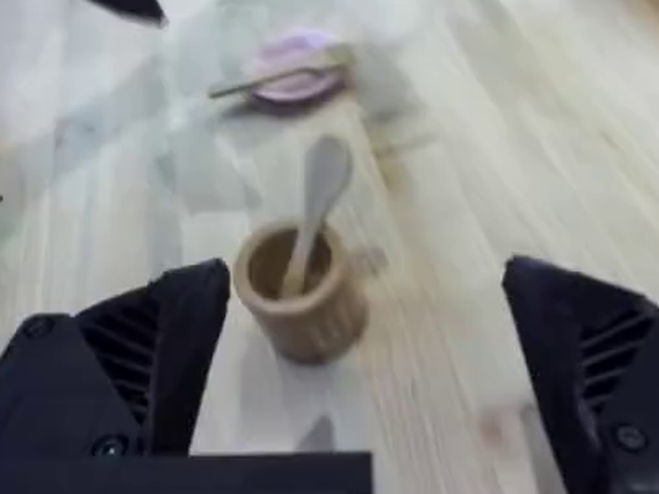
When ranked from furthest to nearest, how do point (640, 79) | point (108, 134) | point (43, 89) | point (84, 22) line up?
point (84, 22), point (43, 89), point (108, 134), point (640, 79)

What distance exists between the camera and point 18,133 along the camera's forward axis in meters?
0.486

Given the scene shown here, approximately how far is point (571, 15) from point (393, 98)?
0.157 m

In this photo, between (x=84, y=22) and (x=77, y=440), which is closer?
(x=77, y=440)

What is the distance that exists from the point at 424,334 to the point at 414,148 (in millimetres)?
137

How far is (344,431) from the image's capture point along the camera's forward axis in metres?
0.310

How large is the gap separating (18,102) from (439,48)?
0.347m

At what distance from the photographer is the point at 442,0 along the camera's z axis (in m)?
0.483

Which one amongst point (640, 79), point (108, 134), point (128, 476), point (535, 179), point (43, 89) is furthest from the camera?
point (43, 89)

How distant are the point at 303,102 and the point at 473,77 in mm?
126

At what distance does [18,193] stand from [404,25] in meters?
0.320

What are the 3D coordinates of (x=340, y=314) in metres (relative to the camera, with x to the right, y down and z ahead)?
(0.006, 0.035, 0.309)

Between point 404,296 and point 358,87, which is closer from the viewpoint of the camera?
point 404,296

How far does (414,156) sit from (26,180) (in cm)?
28.6

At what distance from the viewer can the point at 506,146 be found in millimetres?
389

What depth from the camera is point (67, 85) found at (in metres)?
0.508

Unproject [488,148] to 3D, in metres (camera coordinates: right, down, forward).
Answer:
(0.105, -0.066, 0.391)

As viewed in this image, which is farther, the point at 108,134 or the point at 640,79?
the point at 108,134

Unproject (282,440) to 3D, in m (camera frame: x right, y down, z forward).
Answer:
(-0.024, 0.100, 0.314)

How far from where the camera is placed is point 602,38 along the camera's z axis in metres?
0.426

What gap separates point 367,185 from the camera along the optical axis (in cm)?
39.2

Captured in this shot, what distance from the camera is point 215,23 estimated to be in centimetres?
52.0

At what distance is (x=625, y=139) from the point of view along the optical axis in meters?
0.373
